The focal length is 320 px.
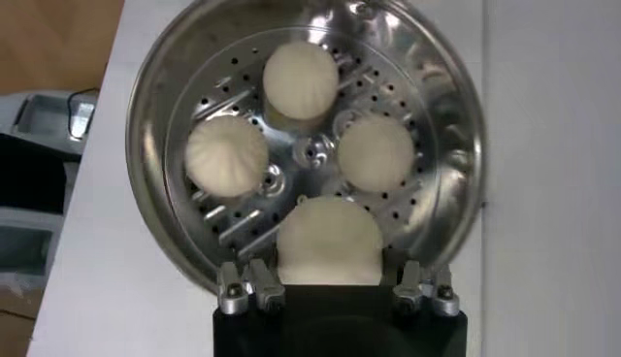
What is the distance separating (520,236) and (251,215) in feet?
1.408

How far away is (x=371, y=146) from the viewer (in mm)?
292

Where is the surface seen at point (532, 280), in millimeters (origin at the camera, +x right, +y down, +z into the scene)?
(334, 154, 482)

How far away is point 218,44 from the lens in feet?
1.058

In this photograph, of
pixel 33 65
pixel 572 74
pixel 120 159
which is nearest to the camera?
pixel 120 159

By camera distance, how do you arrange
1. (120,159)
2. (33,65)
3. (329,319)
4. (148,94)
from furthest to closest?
(33,65) → (120,159) → (148,94) → (329,319)

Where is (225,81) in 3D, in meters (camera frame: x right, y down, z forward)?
(-0.092, -0.103, 0.330)

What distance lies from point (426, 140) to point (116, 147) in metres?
0.414

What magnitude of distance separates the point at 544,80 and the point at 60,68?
4.913ft

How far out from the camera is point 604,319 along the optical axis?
0.486 m

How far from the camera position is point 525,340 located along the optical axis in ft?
1.495

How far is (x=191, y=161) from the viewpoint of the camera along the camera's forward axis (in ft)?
0.896

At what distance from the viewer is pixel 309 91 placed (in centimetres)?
30.1

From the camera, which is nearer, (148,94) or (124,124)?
(148,94)

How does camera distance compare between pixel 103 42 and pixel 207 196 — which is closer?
pixel 207 196

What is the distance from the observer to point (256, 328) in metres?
0.132

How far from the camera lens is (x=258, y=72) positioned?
1.104 feet

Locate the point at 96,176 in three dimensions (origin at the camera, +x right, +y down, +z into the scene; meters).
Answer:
(-0.302, -0.005, 0.437)

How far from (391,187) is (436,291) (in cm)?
16.0

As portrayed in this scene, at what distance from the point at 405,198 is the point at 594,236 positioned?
0.412 metres

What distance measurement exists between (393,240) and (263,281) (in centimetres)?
19.5

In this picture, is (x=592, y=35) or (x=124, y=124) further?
(x=592, y=35)

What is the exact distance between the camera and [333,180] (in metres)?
0.325
